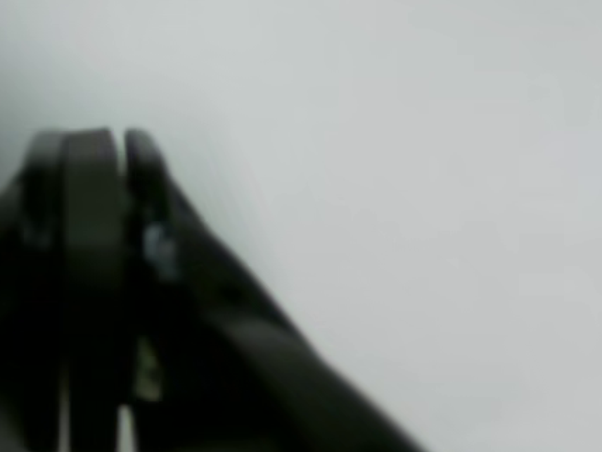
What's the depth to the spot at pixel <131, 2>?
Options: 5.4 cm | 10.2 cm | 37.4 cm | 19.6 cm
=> 19.6 cm
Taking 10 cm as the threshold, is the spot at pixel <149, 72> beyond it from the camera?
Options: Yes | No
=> Yes
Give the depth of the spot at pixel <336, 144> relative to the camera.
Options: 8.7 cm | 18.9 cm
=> 18.9 cm
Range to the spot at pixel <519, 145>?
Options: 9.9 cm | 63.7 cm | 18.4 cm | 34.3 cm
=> 18.4 cm
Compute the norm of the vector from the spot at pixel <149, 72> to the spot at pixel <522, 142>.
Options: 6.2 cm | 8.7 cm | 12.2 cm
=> 8.7 cm
